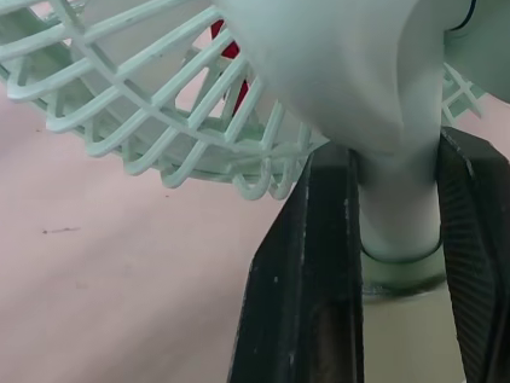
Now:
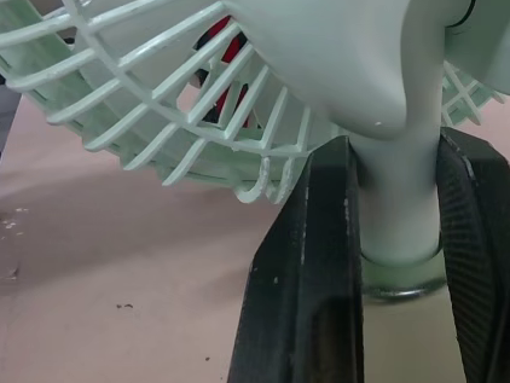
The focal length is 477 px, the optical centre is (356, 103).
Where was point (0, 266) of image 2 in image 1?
out of view
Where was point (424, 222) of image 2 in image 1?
moved
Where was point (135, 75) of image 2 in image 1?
moved
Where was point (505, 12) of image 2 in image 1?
moved
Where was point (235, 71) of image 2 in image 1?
moved
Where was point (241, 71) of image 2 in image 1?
moved
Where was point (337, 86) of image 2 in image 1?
moved
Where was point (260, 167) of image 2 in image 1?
moved
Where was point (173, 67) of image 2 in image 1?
moved
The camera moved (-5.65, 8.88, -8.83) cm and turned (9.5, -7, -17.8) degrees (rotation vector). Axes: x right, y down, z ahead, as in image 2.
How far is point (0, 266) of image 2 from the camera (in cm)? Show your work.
In image 1: out of view, so can't triangulate
Depth ≈ 23.0 cm
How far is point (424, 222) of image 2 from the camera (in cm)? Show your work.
In image 1: it moved, so can't triangulate
Depth ≈ 9.7 cm
